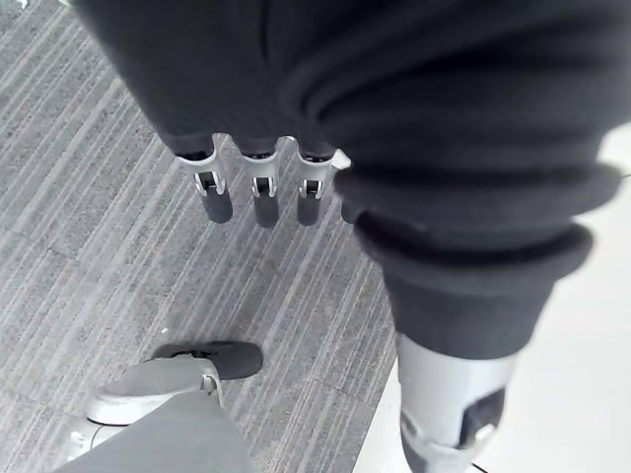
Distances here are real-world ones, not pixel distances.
The direct distance between the spot at (564,308) and the spot at (356,389) works out to thirty-three centimetres.
The direct distance between the spot at (175,191) and the spot at (525,398) works out to fifty-eight centimetres.
The direct distance between the spot at (573,330) and the spot at (78,228) works out to seventy centimetres.
Along the optical axis, the spot at (356,389) is offset behind the spot at (525,398) by thirteen centimetres.
